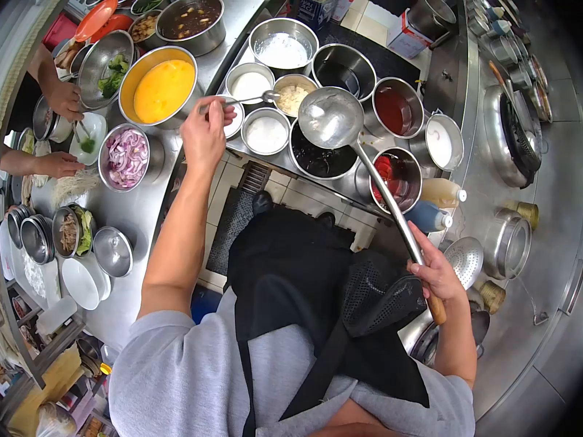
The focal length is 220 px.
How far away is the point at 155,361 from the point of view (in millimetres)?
147

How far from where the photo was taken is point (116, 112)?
414mm

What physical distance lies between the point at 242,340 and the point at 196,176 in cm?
23.9

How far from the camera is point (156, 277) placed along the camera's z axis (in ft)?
0.944

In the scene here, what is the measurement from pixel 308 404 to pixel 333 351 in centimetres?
6.5

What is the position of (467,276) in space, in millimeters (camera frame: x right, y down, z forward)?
(768, 242, 721)

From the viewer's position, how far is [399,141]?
641 mm

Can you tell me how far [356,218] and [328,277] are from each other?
1166 mm

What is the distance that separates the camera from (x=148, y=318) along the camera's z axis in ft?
0.671

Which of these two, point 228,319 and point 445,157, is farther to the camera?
point 445,157

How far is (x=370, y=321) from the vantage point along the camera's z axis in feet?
0.709

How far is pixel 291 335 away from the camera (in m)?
0.230

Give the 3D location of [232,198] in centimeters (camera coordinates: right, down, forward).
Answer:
(-36.7, -12.7, 136.2)

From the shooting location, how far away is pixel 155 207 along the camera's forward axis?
514mm

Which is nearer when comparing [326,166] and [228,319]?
[228,319]

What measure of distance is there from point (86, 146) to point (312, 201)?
122.7cm

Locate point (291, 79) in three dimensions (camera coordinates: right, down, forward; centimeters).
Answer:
(0.6, -40.1, 55.7)

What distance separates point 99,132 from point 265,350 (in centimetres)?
69.1

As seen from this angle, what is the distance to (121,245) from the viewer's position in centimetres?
51.7

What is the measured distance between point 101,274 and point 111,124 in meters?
0.462
